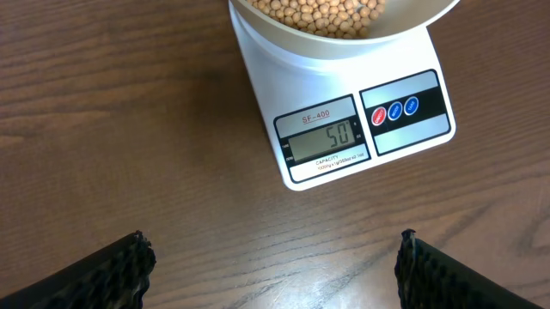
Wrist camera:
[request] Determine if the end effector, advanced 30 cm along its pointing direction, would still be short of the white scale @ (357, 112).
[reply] No.
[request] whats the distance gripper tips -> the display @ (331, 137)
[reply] 14.3 cm in a straight line.
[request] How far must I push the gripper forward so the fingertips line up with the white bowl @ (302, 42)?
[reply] Around 9.3 cm to go.
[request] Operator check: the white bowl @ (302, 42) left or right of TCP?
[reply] Going by the photo, right.
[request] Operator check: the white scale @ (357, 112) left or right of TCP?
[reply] Going by the photo, right.
